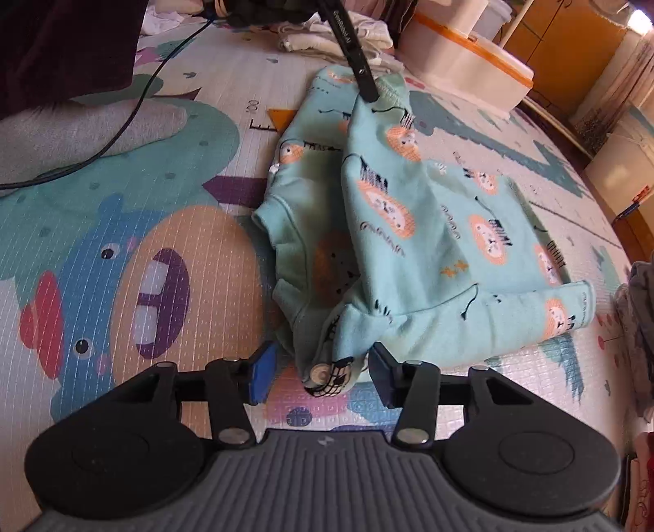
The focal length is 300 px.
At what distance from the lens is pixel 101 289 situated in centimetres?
17.0

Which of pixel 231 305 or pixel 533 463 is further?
pixel 231 305

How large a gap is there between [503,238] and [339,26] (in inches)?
11.49

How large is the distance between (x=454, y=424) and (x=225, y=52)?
0.630 m

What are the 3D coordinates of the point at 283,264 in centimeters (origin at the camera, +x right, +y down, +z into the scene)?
(-2.7, -0.8, 20.6)

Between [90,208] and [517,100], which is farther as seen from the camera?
[517,100]

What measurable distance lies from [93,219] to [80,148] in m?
0.085

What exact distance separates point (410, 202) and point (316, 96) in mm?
225

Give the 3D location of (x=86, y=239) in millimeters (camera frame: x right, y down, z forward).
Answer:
(-184, -28, 183)

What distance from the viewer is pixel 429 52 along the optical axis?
1.827ft

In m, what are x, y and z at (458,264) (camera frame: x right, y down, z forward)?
(0.107, -0.009, 0.226)

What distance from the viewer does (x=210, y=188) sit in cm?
24.2

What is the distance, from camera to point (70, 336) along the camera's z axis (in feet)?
0.480

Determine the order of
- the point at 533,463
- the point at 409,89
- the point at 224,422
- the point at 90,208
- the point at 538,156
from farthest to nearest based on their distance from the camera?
the point at 538,156
the point at 409,89
the point at 90,208
the point at 224,422
the point at 533,463

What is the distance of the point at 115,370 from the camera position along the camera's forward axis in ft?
0.486

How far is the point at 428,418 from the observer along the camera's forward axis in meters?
0.063

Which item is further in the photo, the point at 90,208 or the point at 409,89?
the point at 409,89

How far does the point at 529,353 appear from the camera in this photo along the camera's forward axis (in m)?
0.246

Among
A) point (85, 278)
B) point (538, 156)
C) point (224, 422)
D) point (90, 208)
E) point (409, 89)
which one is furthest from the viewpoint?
point (538, 156)

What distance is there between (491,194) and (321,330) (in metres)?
0.333

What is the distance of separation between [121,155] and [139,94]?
147mm

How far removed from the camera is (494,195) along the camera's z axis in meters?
0.366

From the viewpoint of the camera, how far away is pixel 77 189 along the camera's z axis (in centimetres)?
20.1
